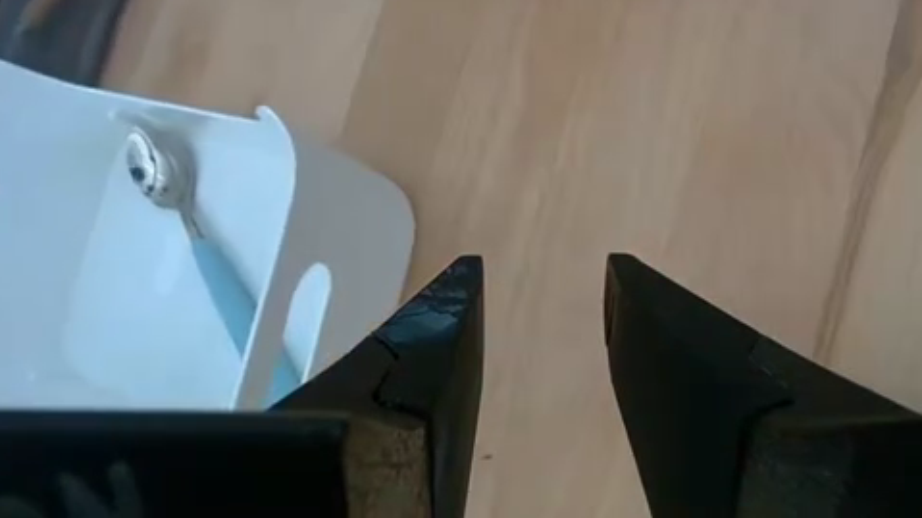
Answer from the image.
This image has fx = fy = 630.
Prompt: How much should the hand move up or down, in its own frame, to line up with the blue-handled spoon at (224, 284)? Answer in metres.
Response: 0.075 down

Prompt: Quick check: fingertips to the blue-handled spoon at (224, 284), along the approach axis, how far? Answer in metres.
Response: 0.134

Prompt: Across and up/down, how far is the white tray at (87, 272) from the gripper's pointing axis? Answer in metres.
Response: 0.198 left; 0.087 down

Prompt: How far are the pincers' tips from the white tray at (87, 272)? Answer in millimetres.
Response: 274

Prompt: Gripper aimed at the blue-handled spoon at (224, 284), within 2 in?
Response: no

